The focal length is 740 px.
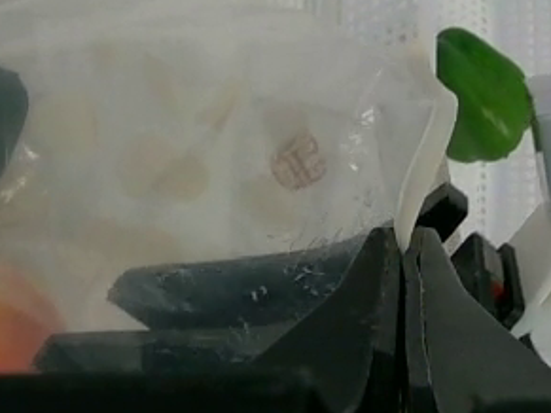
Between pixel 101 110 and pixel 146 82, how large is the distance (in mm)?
25

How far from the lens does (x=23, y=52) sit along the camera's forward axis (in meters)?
0.332

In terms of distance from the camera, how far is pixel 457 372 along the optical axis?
0.254 ft

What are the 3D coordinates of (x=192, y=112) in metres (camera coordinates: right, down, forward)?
(-0.037, -0.044, 0.349)

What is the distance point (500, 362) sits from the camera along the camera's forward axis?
80 mm

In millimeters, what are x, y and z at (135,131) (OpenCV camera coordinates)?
(-60, -34, 338)

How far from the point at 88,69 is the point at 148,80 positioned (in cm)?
2.6

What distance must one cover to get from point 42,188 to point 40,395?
0.290 metres

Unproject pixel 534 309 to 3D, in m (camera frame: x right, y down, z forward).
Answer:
(0.071, 0.028, 0.197)

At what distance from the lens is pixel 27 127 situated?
0.319m

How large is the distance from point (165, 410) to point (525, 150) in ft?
1.937

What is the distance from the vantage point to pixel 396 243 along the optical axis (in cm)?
13.3

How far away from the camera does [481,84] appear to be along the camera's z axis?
1.540 ft

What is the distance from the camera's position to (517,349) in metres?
0.084

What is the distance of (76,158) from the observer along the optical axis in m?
0.325

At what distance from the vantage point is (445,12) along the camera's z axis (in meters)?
0.558
